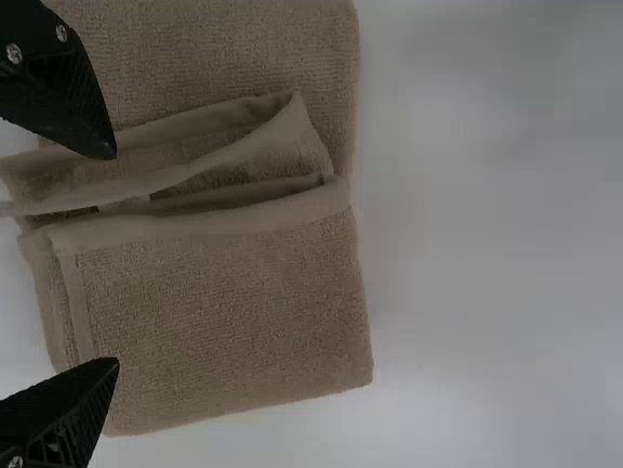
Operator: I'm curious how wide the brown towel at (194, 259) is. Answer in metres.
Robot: 0.181 m
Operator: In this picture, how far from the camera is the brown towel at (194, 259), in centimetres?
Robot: 23.7 cm
